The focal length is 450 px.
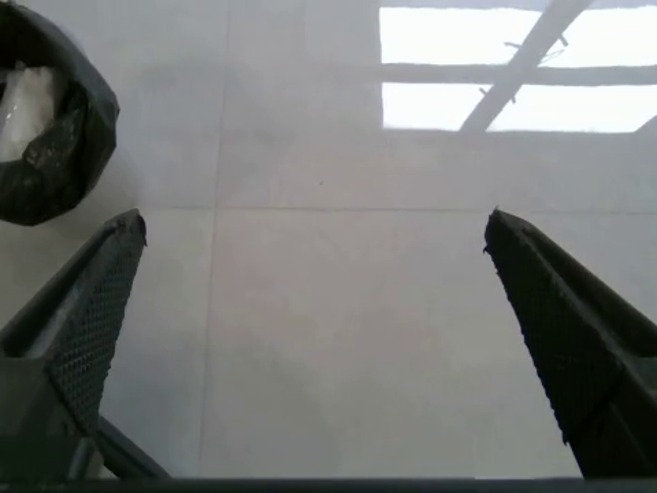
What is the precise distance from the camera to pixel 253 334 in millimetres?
695

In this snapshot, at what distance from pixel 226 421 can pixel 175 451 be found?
85mm

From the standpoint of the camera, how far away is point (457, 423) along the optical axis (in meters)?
0.67

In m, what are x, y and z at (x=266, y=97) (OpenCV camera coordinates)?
(-0.106, -0.252, 0.744)

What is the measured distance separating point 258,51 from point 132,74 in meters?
0.21

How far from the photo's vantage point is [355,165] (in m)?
0.75

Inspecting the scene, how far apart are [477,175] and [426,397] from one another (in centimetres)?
36.0

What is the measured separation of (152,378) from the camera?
0.65 metres

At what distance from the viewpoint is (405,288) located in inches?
29.17

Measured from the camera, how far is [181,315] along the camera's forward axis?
669 millimetres

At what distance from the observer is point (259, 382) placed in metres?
0.69

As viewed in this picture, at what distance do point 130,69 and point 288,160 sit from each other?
29.7 centimetres

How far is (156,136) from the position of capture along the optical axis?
690 millimetres

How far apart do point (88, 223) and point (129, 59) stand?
278 mm

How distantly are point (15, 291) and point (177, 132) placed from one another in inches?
13.57

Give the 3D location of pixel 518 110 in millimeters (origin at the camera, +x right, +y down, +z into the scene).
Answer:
(312, -225, 760)

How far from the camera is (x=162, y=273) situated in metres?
0.67

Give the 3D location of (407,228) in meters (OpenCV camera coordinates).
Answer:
(0.126, -0.030, 0.733)
